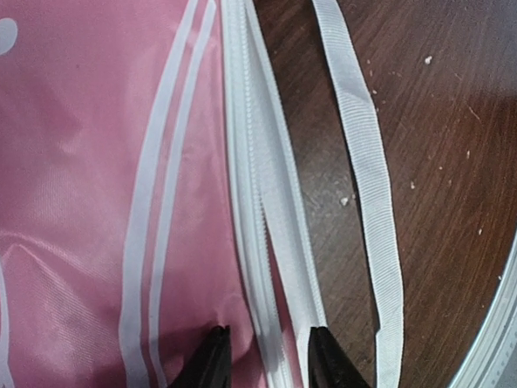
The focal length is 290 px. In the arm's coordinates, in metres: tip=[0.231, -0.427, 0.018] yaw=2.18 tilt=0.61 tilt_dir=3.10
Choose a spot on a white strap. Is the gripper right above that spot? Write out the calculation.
White strap: pixel (357, 107)
Where the gripper would land: (263, 334)
Error right in the picture ≈ 0.042 m
Error up in the picture ≈ 0.089 m
Picture right, in the arm's axes = (cos(yaw), sin(yaw)) = (cos(2.18), sin(2.18)) = (-0.572, 0.820)
Picture up, in the arm's axes = (-sin(yaw), cos(yaw)) = (-0.820, -0.572)
Move = error right × picture right + error up × picture up = 0.042 × (-0.572, 0.820) + 0.089 × (-0.820, -0.572) = (-0.097, -0.016) m
Goal = tip + move = (0.231, -0.427) + (-0.097, -0.016) = (0.134, -0.443) m
Length of the move = √((-0.097)² + (-0.016)²) = 0.098 m
Lined up (within 0.02 m)? 0.098 ≥ 0.02, so no
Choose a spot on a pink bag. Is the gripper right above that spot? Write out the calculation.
Pink bag: pixel (138, 159)
Where the gripper would land: (263, 334)
Error right in the picture ≈ -0.042 m
Error up in the picture ≈ 0.061 m
Picture right, in the arm's axes = (cos(yaw), sin(yaw)) = (cos(2.18), sin(2.18)) = (-0.572, 0.820)
Picture up, in the arm's axes = (-sin(yaw), cos(yaw)) = (-0.820, -0.572)
Move = error right × picture right + error up × picture up = -0.042 × (-0.572, 0.820) + 0.061 × (-0.820, -0.572) = (-0.026, -0.069) m
Goal = tip + move = (0.231, -0.427) + (-0.026, -0.069) = (0.205, -0.496) m
Length of the move = √((-0.026)² + (-0.069)²) = 0.074 m
Lined up (within 0.02 m)? 0.074 ≥ 0.02, so no
